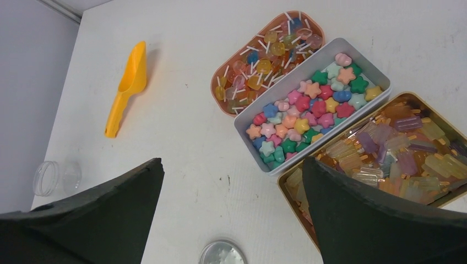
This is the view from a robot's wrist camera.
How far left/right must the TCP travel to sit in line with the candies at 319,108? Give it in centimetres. 11.8 right
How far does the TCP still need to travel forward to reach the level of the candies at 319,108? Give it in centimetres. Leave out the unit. 15.3
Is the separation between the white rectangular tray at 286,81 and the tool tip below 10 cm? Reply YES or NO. NO
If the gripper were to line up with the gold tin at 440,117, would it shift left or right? right
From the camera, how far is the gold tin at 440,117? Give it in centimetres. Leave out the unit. 24.9
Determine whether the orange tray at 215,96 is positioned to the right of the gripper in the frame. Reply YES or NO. NO
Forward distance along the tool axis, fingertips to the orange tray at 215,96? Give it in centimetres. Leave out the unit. 21.5
